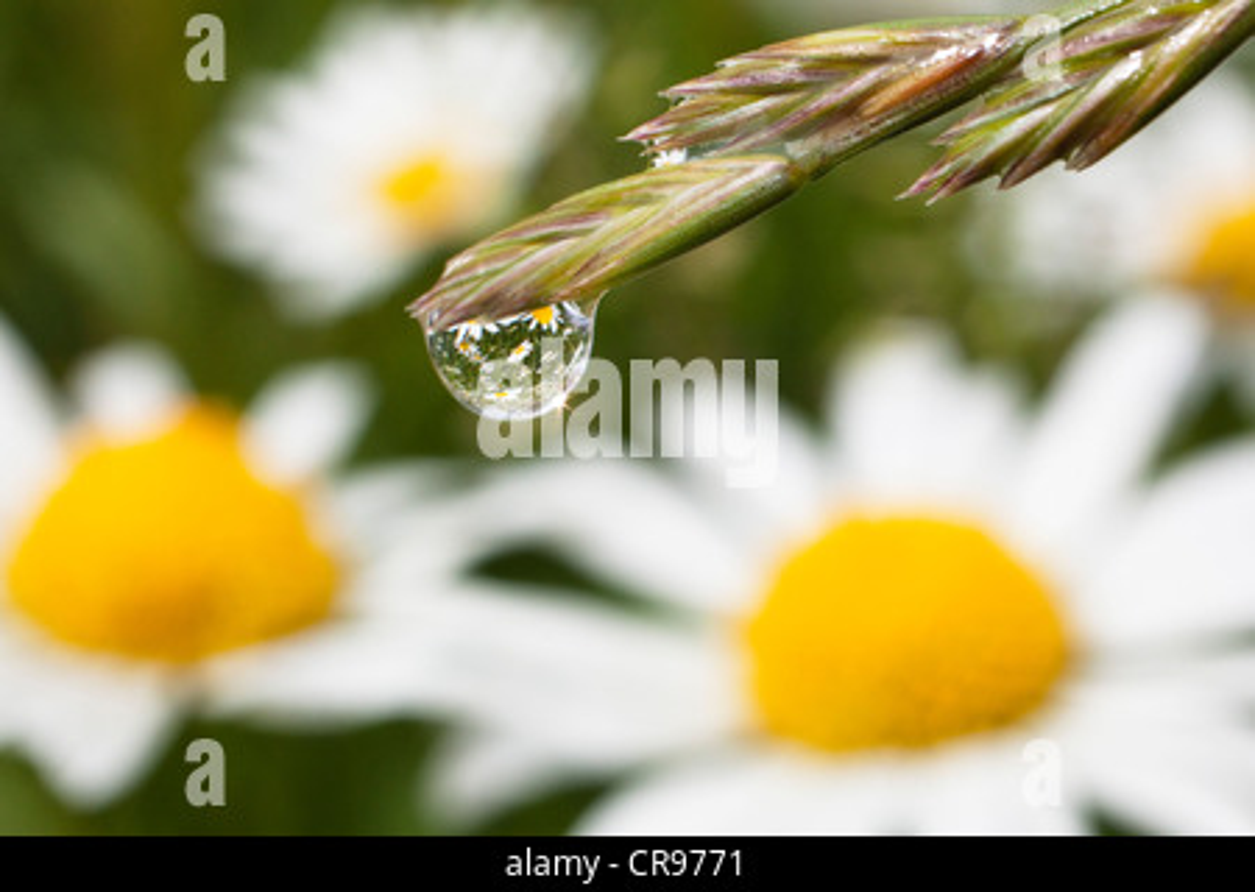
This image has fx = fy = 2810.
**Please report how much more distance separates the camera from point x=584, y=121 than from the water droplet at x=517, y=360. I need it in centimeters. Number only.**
7.9

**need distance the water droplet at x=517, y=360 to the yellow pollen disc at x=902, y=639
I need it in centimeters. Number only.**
5.8

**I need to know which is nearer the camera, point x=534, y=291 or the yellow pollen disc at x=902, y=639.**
point x=534, y=291

